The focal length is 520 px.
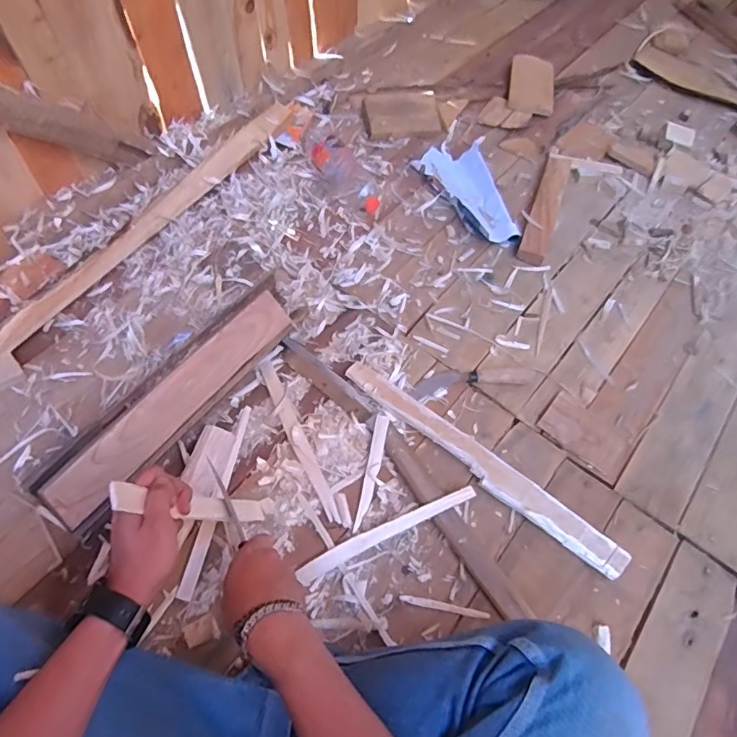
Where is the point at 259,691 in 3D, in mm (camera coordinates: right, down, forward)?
(-101, 298, 484)

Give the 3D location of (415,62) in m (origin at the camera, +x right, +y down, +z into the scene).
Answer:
(0.111, -0.716, 1.225)

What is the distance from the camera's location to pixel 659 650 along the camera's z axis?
625mm

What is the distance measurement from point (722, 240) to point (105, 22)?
1115 mm

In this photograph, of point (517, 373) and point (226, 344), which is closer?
point (226, 344)

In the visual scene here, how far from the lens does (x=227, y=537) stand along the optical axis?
647 millimetres

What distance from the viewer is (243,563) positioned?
1.644 ft

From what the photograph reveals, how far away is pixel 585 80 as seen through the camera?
3.973ft

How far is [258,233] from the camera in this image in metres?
0.904

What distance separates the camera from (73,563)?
62.0cm

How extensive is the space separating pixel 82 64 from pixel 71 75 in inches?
0.94

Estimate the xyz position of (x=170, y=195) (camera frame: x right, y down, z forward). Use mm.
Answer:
(-330, -288, 872)

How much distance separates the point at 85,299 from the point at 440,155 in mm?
702

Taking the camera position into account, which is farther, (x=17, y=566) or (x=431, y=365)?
(x=431, y=365)

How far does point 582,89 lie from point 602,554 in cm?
105.4

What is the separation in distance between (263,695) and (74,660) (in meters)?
0.172

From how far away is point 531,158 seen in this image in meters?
1.074

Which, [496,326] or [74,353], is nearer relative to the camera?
[74,353]

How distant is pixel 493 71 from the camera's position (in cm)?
124.6

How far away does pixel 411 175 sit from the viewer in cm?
102.0

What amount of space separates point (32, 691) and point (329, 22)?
125.2cm

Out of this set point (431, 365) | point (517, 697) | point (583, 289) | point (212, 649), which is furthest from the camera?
point (583, 289)

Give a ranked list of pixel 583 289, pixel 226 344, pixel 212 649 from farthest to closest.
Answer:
pixel 583 289
pixel 226 344
pixel 212 649
